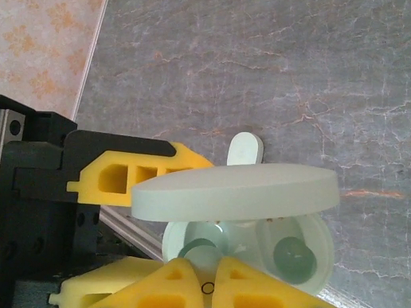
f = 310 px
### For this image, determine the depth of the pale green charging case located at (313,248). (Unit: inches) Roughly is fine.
4

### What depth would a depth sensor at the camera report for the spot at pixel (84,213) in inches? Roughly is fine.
6

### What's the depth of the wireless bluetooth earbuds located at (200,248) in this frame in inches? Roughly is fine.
4

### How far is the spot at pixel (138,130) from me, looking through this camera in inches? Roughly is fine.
21

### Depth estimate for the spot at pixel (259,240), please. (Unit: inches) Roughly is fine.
4

